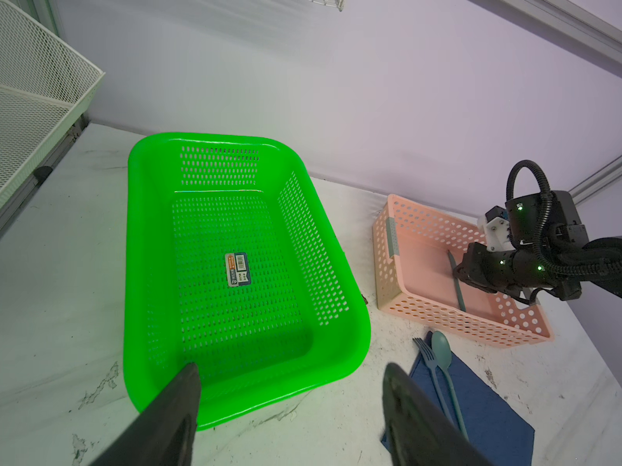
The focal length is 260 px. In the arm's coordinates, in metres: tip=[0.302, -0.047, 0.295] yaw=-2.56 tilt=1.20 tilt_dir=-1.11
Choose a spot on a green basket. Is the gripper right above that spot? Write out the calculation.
Green basket: at (273, 337)
Spot straight below the gripper: (218, 444)
Error right in the picture ≈ 0.055 m
Error up in the picture ≈ 0.113 m
Picture right, in the arm's axes = (cos(yaw), sin(yaw)) = (cos(-2.56), sin(-2.56)) = (-0.836, -0.549)
Picture up, in the arm's axes = (-sin(yaw), cos(yaw)) = (0.549, -0.836)
Move = error right · picture right + error up · picture up = 0.055 · (-0.836, -0.549) + 0.113 · (0.549, -0.836) = (0.016, -0.125) m
New position = tip + move = (0.302, -0.047) + (0.016, -0.125) = (0.318, -0.172) m
Distance to move = √(0.016² + (-0.125)²) = 0.126 m
Lined up (within 0.02 m)? 0.126 ≥ 0.02, so no
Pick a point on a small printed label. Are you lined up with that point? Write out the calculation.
Small printed label: at (237, 264)
Spot straight below the gripper: (218, 444)
Error right in the picture ≈ -0.009 m (as if seen from straight overhead; perspective puts the point's pixel right of the landing spot)
Error up in the picture ≈ 0.213 m
Picture right, in the arm's axes = (cos(yaw), sin(yaw)) = (cos(-2.56), sin(-2.56)) = (-0.836, -0.549)
Picture up, in the arm's axes = (-sin(yaw), cos(yaw)) = (0.549, -0.836)
Move = error right · picture right + error up · picture up = -0.009 · (-0.836, -0.549) + 0.213 · (0.549, -0.836) = (0.124, -0.173) m
New position = tip + move = (0.302, -0.047) + (0.124, -0.173) = (0.426, -0.220) m
Distance to move = √(0.124² + (-0.173)²) = 0.213 m
Lined up (within 0.02 m)? 0.213 ≥ 0.02, so no
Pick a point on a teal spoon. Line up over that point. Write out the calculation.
Teal spoon: at (439, 343)
Spot straight below the gripper: (218, 444)
Error right in the picture ≈ 0.338 m
Error up in the picture ≈ 0.126 m
Picture right, in the arm's axes = (cos(yaw), sin(yaw)) = (cos(-2.56), sin(-2.56)) = (-0.836, -0.549)
Picture up, in the arm's axes = (-sin(yaw), cos(yaw)) = (0.549, -0.836)
Move = error right · picture right + error up · picture up = 0.338 · (-0.836, -0.549) + 0.126 · (0.549, -0.836) = (-0.213, -0.291) m
New position = tip + move = (0.302, -0.047) + (-0.213, -0.291) = (0.089, -0.338) m
Distance to move = √((-0.213)² + (-0.291)²) = 0.361 m
Lined up before the move (within 0.02 m)? 0.361 ≥ 0.02, so no
